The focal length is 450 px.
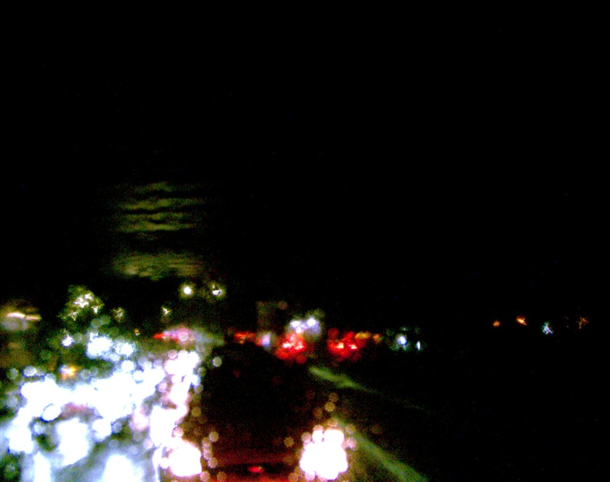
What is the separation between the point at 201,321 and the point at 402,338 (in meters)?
29.6

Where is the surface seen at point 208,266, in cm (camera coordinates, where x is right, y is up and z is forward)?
(-418, -100, 1937)

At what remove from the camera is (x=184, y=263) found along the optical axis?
60.8 feet

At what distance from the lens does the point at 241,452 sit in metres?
3.35

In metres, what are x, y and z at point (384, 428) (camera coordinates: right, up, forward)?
(1.40, -3.21, 7.56)

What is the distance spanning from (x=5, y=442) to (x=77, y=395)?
12.9ft

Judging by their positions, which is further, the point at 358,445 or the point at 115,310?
the point at 115,310

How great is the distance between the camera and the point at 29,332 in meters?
22.4

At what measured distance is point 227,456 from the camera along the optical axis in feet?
10.8

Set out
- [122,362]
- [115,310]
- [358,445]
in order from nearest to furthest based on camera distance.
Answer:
[358,445]
[122,362]
[115,310]

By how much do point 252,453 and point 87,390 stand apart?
17.9 ft

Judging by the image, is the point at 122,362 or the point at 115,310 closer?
the point at 122,362

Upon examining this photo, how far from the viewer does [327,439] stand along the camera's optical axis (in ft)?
12.3

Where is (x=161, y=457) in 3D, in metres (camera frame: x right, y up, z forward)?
(-1.20, -1.76, 3.37)

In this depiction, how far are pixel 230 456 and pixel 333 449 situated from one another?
0.94 meters

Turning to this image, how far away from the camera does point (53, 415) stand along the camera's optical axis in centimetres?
709

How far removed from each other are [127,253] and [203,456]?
14287 mm

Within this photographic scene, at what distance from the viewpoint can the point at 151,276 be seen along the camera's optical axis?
2164cm

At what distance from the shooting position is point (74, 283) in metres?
22.6

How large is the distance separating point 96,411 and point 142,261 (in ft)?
37.8

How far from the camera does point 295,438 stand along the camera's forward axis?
3716mm

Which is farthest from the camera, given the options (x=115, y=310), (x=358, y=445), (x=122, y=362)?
(x=115, y=310)
